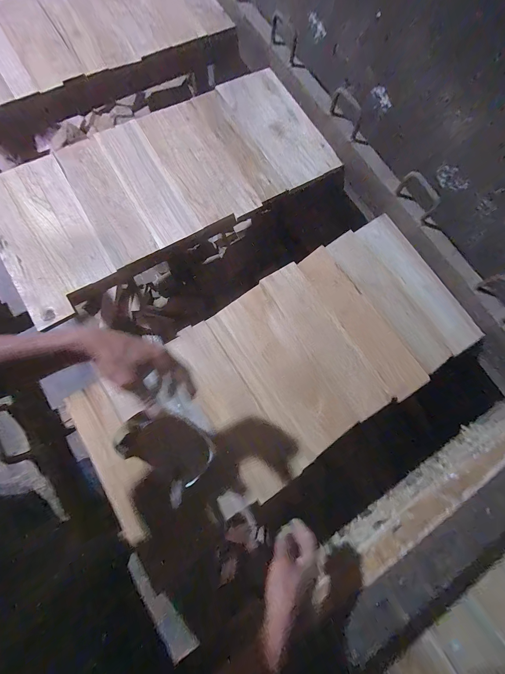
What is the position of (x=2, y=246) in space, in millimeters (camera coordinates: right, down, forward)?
(-630, -229, 675)

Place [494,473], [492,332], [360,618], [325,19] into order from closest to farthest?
1. [360,618]
2. [494,473]
3. [492,332]
4. [325,19]

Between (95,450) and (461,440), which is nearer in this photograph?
(95,450)

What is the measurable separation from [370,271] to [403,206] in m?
0.19

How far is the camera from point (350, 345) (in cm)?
66.3

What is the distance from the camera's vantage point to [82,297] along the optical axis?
698 millimetres

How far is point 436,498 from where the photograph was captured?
1.955 feet

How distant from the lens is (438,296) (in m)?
0.70

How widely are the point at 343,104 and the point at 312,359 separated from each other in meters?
0.70

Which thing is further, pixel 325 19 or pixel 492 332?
pixel 325 19

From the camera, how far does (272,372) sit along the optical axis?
643 mm

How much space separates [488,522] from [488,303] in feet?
1.58

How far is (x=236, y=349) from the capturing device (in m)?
0.65

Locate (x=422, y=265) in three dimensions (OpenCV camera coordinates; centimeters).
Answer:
(45.9, -19.4, 72.1)

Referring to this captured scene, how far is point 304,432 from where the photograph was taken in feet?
2.02

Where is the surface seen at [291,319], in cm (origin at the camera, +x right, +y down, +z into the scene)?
(9.7, -4.4, 66.4)

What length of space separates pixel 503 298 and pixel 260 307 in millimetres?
588

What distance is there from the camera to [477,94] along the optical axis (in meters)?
0.62

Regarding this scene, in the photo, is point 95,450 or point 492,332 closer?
point 95,450

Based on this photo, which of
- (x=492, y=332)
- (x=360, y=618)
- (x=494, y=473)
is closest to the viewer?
(x=360, y=618)

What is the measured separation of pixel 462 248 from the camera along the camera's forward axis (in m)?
0.68

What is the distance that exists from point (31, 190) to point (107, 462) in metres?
0.74

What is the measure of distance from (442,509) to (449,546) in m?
0.07
